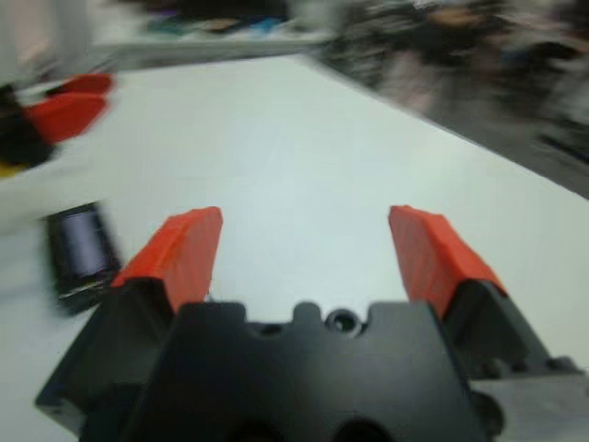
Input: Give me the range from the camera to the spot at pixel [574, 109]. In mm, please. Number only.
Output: 2356
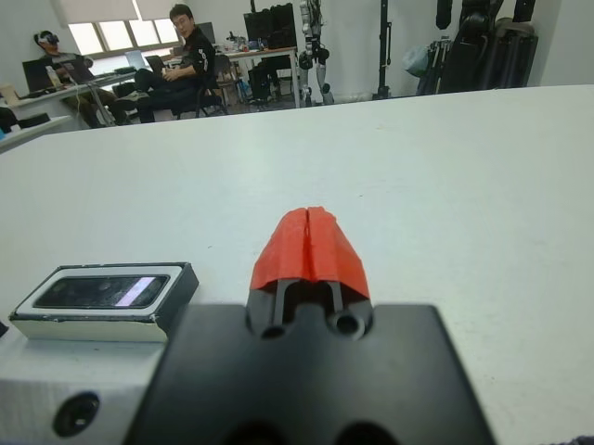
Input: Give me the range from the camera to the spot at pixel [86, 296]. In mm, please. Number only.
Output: 173
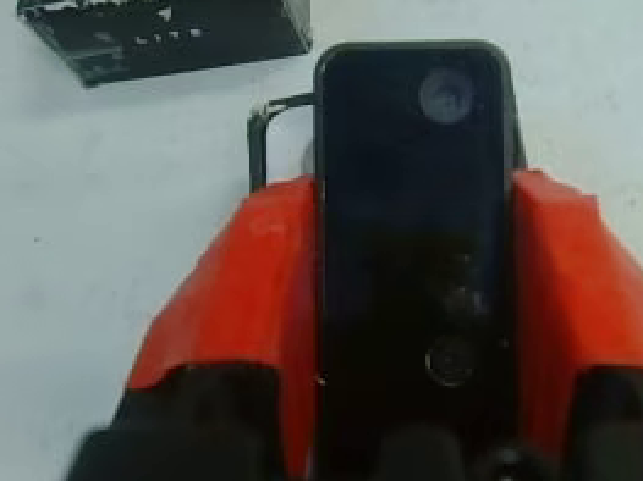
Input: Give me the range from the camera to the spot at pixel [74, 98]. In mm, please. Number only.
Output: 177
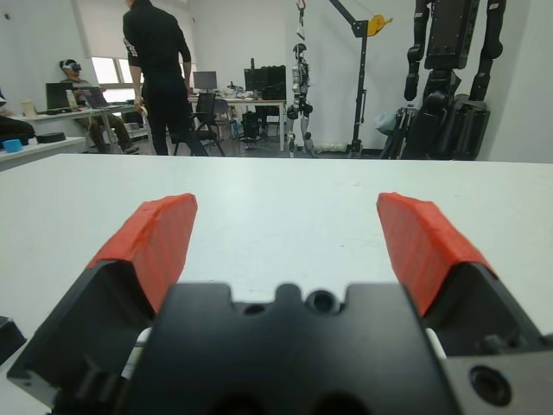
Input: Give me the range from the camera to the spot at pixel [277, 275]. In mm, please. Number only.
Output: 260
